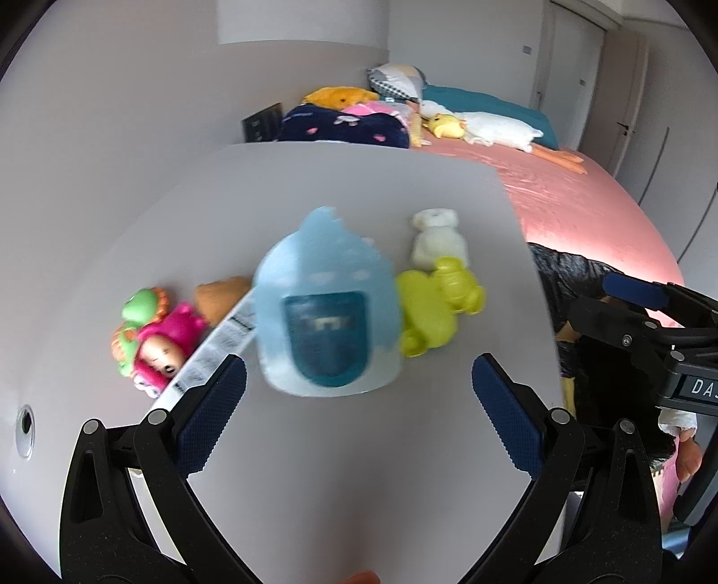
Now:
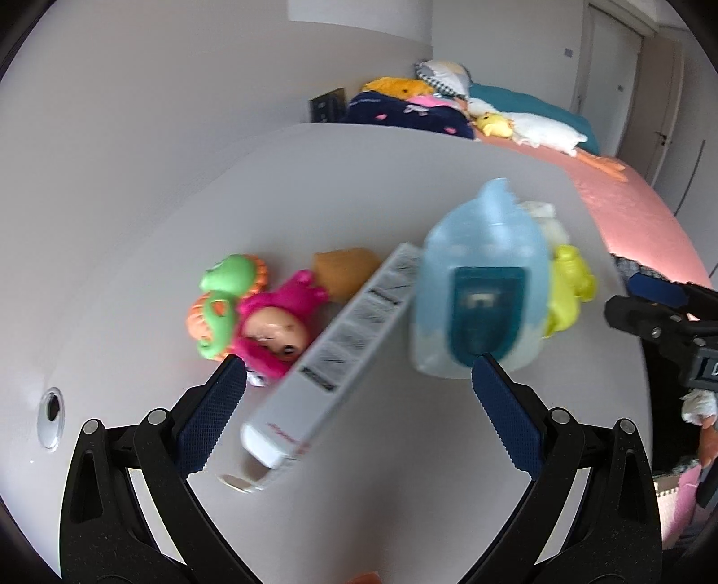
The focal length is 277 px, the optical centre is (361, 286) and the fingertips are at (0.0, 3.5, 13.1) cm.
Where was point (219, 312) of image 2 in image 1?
[129, 339]
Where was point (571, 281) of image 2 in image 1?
[453, 295]
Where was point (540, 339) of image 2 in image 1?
[400, 359]
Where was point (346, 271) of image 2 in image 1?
[219, 300]
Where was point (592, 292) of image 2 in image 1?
[480, 304]
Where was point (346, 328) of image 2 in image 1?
[208, 351]
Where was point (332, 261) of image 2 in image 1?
[208, 292]
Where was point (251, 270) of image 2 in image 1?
[154, 301]
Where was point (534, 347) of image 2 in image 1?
[393, 367]
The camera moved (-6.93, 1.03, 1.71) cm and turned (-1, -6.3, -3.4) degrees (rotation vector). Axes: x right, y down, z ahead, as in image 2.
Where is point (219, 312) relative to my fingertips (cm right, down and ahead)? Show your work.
Match in image 1: (129, 339)
Lens distortion: too large to triangulate
Depth ≈ 14.5 cm
Right of the camera ≈ -8.2 cm
Down from the camera ≈ 1.5 cm
Offset = (right, down, depth) - fingertips = (-8.2, 1.5, 14.5) - (0.0, 3.5, 13.1) = (-8.2, -2.0, 1.4) cm
Is that point where the fingertips would close? no
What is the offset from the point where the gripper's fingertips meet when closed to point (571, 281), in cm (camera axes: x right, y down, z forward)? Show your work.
Match in image 1: (453, 295)
Lens distortion: too large to triangulate
Depth ≈ 15.3 cm
Right of the camera ≈ 14.7 cm
Down from the camera ≈ -0.3 cm
Offset = (right, down, depth) - fingertips = (14.7, -0.3, 15.3) - (0.0, 3.5, 13.1) = (14.7, -3.8, 2.2) cm
Is that point where the fingertips would close? no
